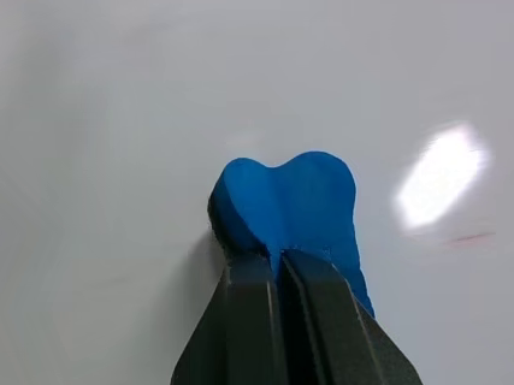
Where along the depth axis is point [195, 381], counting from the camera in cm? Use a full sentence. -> The camera is separated from point [195, 381] by 6.3 cm.
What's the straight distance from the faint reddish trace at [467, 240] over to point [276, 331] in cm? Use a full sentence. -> The estimated distance from point [276, 331] to the faint reddish trace at [467, 240] is 7.4 cm.
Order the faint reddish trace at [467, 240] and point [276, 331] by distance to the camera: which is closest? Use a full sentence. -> Depth-wise, of the faint reddish trace at [467, 240] and point [276, 331], the nearer is point [276, 331].
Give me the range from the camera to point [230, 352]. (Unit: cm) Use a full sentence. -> The photo places point [230, 352] at a depth of 6.3 cm.
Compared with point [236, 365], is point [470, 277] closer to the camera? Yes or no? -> No.
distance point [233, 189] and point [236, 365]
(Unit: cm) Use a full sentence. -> distance from point [233, 189] to point [236, 365] is roughly 5.4 cm
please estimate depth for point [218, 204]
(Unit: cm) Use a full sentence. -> The photo places point [218, 204] at a depth of 11.0 cm.
